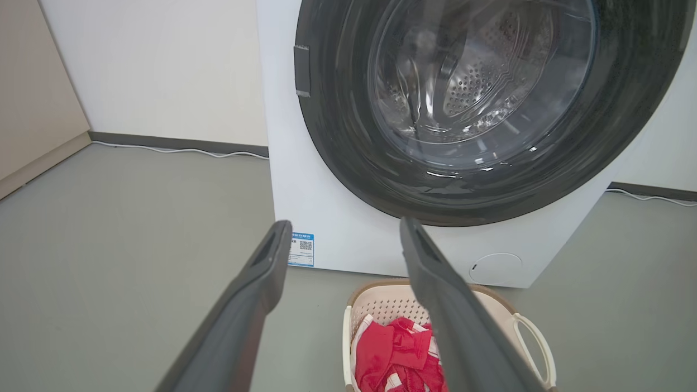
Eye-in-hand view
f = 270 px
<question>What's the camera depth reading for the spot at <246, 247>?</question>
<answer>0.786m.</answer>
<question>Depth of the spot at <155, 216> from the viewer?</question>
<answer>0.852m.</answer>
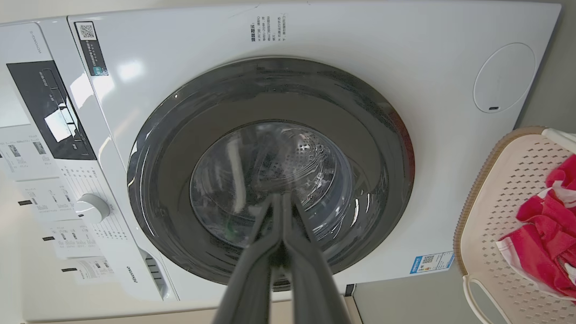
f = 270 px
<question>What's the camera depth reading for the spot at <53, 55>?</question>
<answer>0.400m.</answer>
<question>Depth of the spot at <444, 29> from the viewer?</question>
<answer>0.439m.</answer>
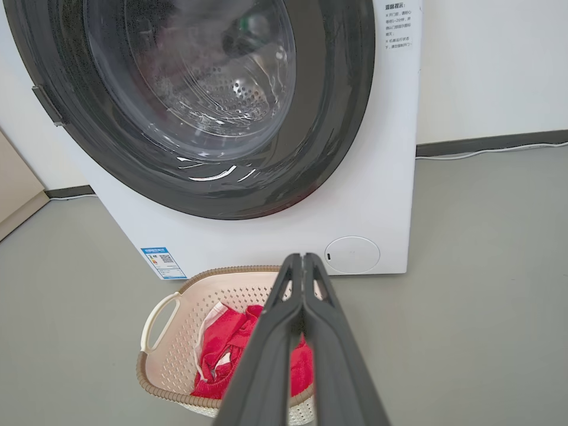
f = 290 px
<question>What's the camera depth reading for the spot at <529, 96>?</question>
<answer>0.973m.</answer>
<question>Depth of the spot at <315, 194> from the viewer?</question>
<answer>0.566m.</answer>
